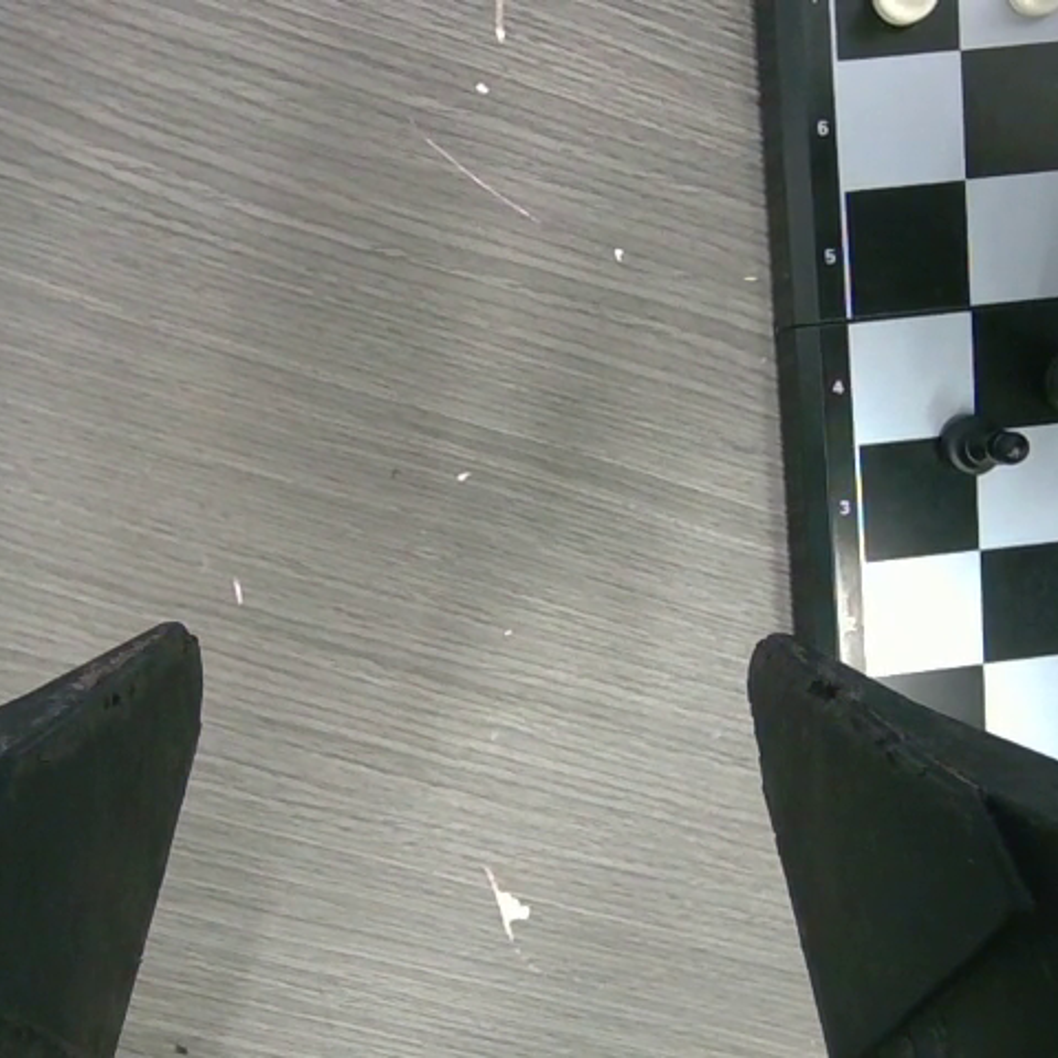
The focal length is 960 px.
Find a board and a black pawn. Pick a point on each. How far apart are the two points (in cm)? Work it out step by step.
Board: pixel (1023, 164), depth ~ 24.0 cm
Black pawn: pixel (979, 446), depth ~ 24.2 cm
Gap in the image plane ~ 7.3 cm
Depth gap = 24.2 - 24.0 = 0.2 cm
Total distance = sqrt(gap in the image plane**2 + depth gap**2) = sqrt(7.3**2 + 0.2**2) = 7.3 cm
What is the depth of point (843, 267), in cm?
24.2
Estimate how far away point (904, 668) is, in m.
0.257
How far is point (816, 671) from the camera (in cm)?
12.1
